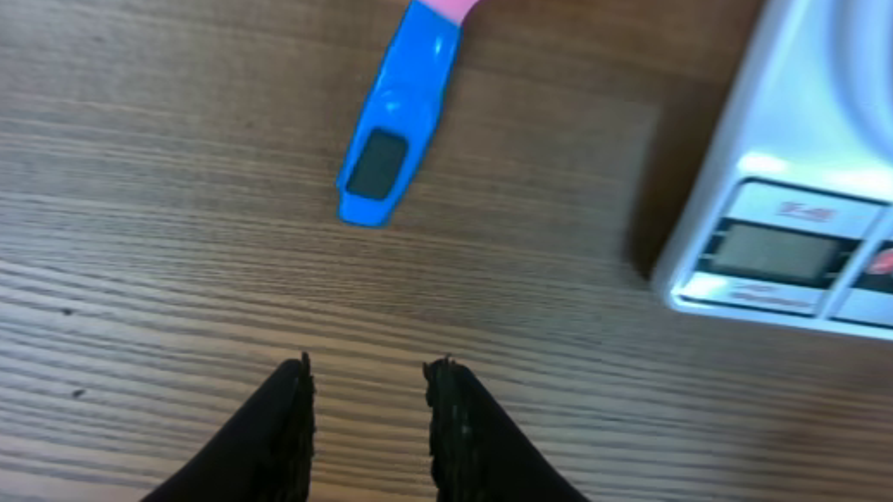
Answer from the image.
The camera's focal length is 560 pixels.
[request] The display @ x=769, y=252 within 100 mm of the fingers' ends? Answer yes or no.
[reply] No.
